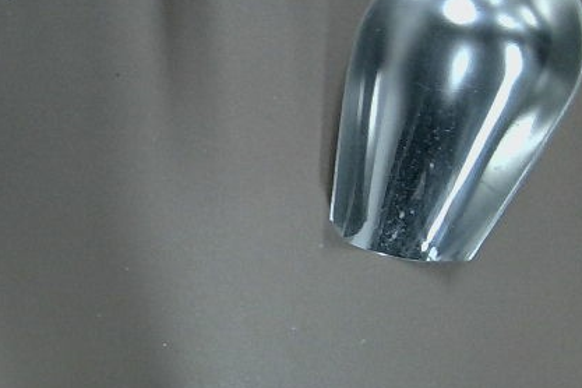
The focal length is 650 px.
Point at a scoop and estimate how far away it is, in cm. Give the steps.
Pixel: (469, 55)
Edge pixels: (371, 3), (560, 117)
Apparent size = √((560 − 371)² + (117 − 3)²) = 221 px
Real size ≈ 9.7 cm
Depth = focal length × real size / apparent size = 650 × 9.7 / 221 = 28.5 cm
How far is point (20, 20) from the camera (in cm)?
31.3
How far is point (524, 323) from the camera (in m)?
0.325
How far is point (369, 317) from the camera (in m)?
0.326
